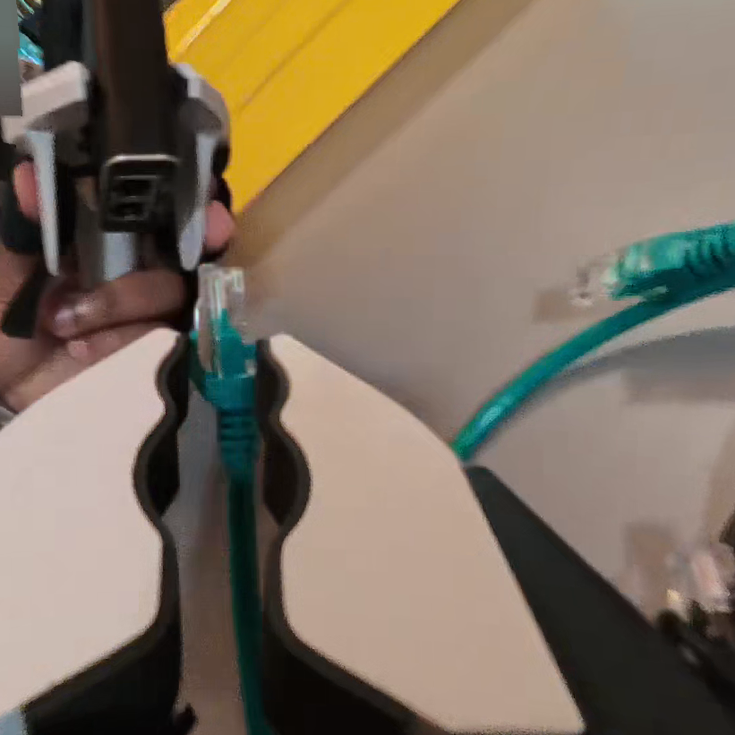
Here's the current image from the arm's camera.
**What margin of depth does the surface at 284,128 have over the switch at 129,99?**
~27.5 cm

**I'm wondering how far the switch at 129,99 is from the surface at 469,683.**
~17.4 cm

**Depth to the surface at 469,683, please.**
~7.1 cm

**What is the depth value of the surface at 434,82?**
~41.5 cm

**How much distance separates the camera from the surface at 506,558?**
~8.7 cm

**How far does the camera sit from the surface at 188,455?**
~32.7 cm

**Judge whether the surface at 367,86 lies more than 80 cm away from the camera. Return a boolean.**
false

